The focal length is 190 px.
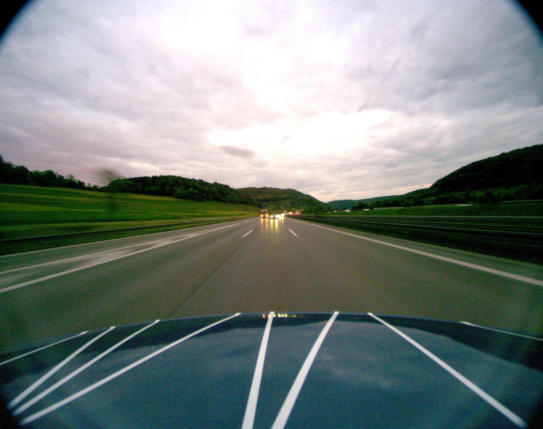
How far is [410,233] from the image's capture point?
937 cm

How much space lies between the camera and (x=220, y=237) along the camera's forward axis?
14.3 m

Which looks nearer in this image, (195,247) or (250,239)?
(195,247)

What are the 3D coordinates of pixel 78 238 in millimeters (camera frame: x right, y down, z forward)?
(-13071, 1483, 12846)

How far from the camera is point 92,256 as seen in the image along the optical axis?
8.63 metres

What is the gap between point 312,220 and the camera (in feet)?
111

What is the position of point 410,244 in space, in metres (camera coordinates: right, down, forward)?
(6.41, 1.31, 8.87)

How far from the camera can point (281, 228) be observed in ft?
68.3

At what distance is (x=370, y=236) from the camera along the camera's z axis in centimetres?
1250

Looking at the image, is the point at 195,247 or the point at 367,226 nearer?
the point at 195,247

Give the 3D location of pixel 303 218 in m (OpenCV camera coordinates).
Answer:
(7.09, 0.52, 44.21)

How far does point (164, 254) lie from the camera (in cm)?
840

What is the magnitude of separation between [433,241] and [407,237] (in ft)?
4.25

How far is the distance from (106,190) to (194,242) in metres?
32.6

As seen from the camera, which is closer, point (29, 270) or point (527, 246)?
point (527, 246)

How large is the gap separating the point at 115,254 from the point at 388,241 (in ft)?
44.9

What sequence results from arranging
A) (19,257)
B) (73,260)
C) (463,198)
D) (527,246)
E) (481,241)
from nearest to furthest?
(527,246)
(481,241)
(73,260)
(19,257)
(463,198)

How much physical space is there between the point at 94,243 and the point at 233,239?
9.87 m

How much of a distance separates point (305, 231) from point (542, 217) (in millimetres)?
24819

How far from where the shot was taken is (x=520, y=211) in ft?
72.1

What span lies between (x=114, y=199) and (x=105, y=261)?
1294 inches

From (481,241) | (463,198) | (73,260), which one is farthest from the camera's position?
(463,198)

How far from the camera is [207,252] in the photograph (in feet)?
28.6
